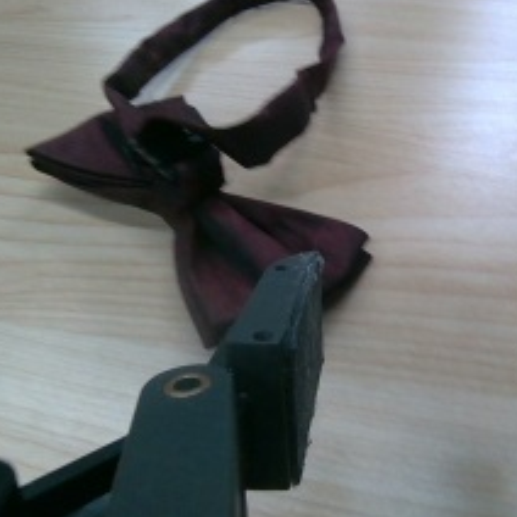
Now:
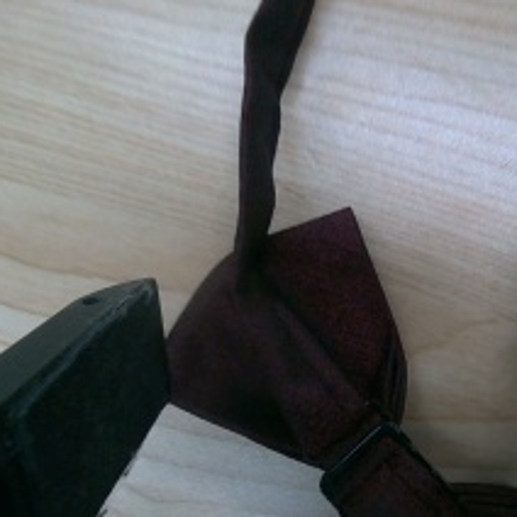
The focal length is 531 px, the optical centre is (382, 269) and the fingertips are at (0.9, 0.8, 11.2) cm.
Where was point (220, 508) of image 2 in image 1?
[46, 263]
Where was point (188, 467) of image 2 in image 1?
[31, 241]
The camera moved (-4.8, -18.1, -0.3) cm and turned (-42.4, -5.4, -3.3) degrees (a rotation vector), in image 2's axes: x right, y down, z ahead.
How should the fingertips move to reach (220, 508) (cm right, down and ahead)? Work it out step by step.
In image 1: (46, 263)
Lens distortion: small
Corrected for the turn = (46, 263) rotated by (42.4, 5.4, 3.3) degrees = (21, -238)
Parallax in y = -238 - 508 = -746 px
Pixels from centre = -238 - 269 = -507 px
Depth = (focal length * move down - pixels from centre * move ahead) / parallax = (531 * (-18.1) - (-507) * (-0.3)) / (-746) = (-9611.1 - 152.1) / (-746) = -9763.2 / (-746) = 13.1 cm
Right of the camera = (x - centre x) * depth / focal length = (220 - 382) * 13.1 / 531 = -4.0 cm
Down from the camera = (y - centre y) * depth / focal length = (508 - 269) * 13.1 / 531 = 5.9 cm
Offset = (right, down, depth) - fingertips = (-4.0, 5.9, 13.1) - (0.9, 0.8, 11.2) = (-4.9, 5.1, 1.9) cm
Between the fingers? no
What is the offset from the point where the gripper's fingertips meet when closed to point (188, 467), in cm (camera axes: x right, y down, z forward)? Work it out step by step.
In image 1: (31, 241)
Lens distortion: small
Corrected for the turn = (31, 241) rotated by (42.4, 5.4, 3.3) degrees = (-12, -279)
Parallax in y = -279 - 467 = -746 px
Pixels from centre = -279 - 269 = -548 px
Depth = (focal length * move down - pixels from centre * move ahead) / parallax = (531 * (-18.1) - (-548) * (-0.3)) / (-746) = (-9611.1 - 164.4) / (-746) = -9775.5 / (-746) = 13.1 cm
Right of the camera = (x - centre x) * depth / focal length = (188 - 382) * 13.1 / 531 = -4.8 cm
Down from the camera = (y - centre y) * depth / focal length = (467 - 269) * 13.1 / 531 = 4.9 cm
Offset = (right, down, depth) - fingertips = (-4.8, 4.9, 13.1) - (0.9, 0.8, 11.2) = (-5.7, 4.1, 1.9) cm
Between the fingers? no
